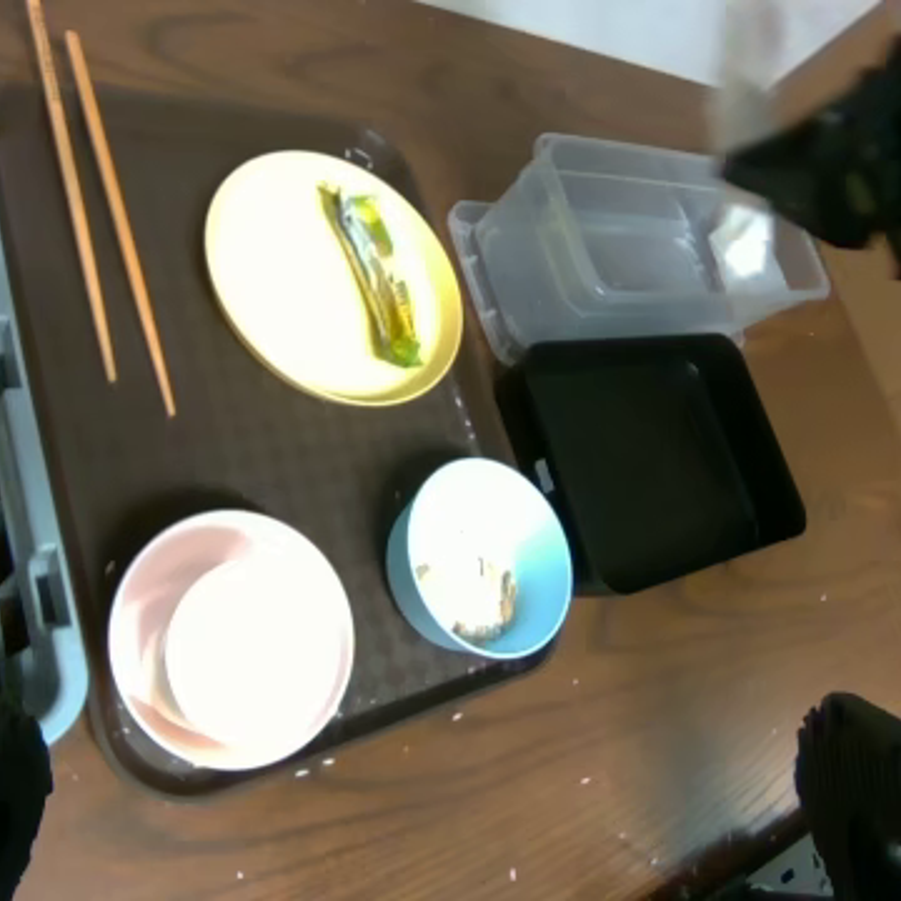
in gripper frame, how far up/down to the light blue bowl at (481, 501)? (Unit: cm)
Shift 18.4 centimeters down.
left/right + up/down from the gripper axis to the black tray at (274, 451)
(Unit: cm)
Go 8.0 centimeters left and 13.7 centimeters down.
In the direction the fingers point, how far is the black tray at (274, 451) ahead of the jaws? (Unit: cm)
35.6 centimeters forward.
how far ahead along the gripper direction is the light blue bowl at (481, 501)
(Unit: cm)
Approximately 38.1 centimeters.
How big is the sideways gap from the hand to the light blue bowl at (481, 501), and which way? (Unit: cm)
Probably 4.4 centimeters right.
